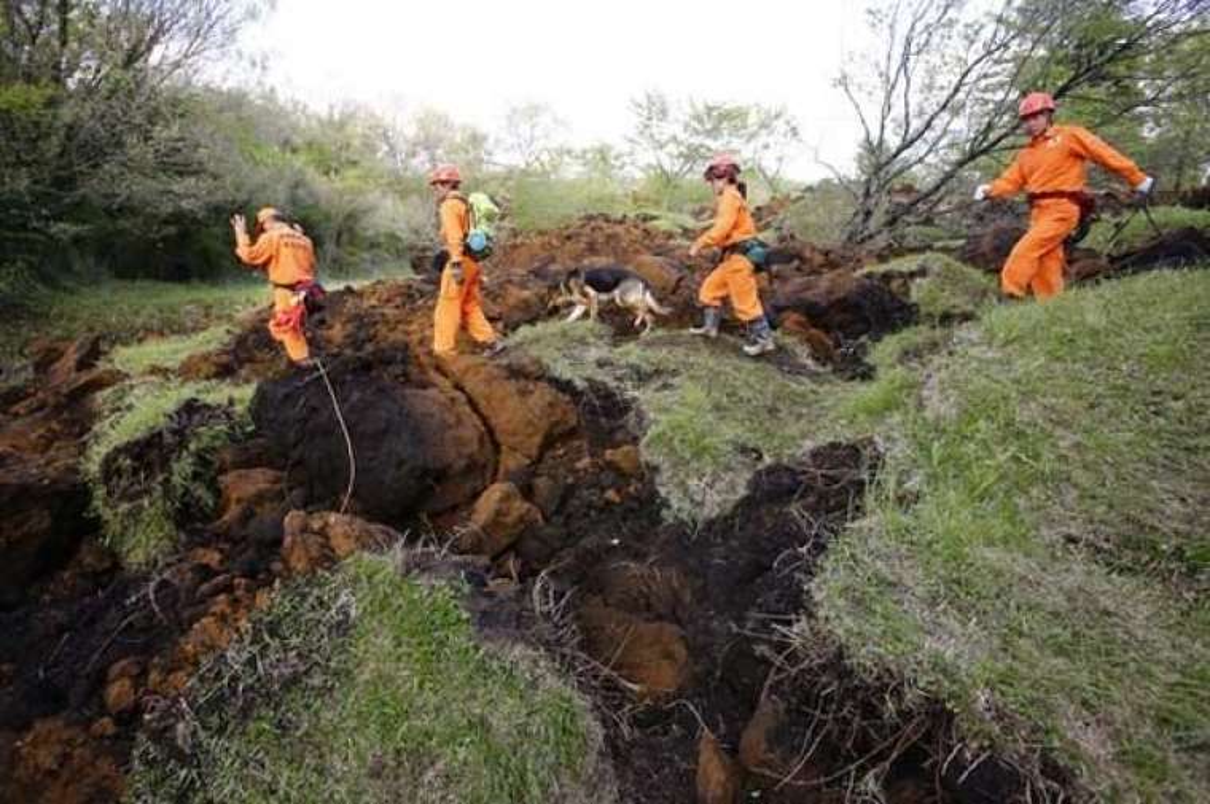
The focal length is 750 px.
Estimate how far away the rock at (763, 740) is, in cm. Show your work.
Opposite edges: (763, 697), (759, 773)
Actual size ≈ 26.7 cm
Size in the image = √((763 − 759)² + (773 − 697)²) = 76 px
Distance = focal length × actual size / size in the image = 750 × 26.7 / 76 = 263.5 cm
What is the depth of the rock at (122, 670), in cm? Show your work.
Opposite edges: (106, 672), (144, 665)
Actual size ≈ 15.1 cm
Size in the image = √((144 − 106)² + (672 − 665)²) = 39 px
Distance = focal length × actual size / size in the image = 750 × 15.1 / 39 = 290.4 cm
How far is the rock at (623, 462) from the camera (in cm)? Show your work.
Opposite edges: (604, 460), (642, 460)
Actual size ≈ 21.1 cm
Size in the image = 642 − 604 = 38 px
Distance = focal length × actual size / size in the image = 750 × 21.1 / 38 = 416.4 cm
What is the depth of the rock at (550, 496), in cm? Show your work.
Opposite edges: (548, 476), (548, 516)
Actual size ≈ 21.1 cm
Size in the image = 516 − 476 = 40 px
Distance = focal length × actual size / size in the image = 750 × 21.1 / 40 = 395.6 cm
